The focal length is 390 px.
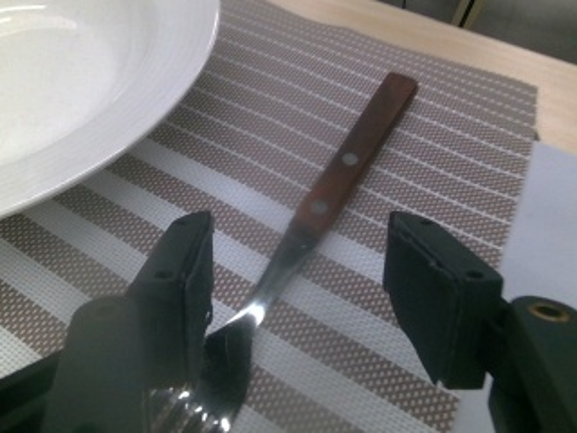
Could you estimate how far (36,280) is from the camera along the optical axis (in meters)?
0.132

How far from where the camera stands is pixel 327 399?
11.9 cm

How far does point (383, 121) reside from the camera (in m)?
0.168

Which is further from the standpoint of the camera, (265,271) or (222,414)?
(265,271)

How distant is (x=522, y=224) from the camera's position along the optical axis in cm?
15.6

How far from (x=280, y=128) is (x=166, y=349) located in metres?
0.125

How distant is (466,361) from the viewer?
0.075m

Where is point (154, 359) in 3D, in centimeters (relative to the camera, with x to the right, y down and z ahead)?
(-2.5, 2.7, 7.1)

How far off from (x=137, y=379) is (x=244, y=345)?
76mm

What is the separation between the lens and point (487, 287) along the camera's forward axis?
71 mm

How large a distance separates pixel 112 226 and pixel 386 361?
10.9 centimetres

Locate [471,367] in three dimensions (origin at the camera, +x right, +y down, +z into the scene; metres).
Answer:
(0.034, 0.028, 0.075)

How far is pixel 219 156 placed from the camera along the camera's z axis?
0.547 feet

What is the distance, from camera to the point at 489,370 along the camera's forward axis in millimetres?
71

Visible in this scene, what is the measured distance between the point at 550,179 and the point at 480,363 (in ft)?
0.418

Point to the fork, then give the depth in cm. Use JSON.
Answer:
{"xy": [307, 224], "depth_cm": 14.1}

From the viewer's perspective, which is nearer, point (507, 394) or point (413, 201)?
point (507, 394)

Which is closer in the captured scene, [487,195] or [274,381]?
[274,381]
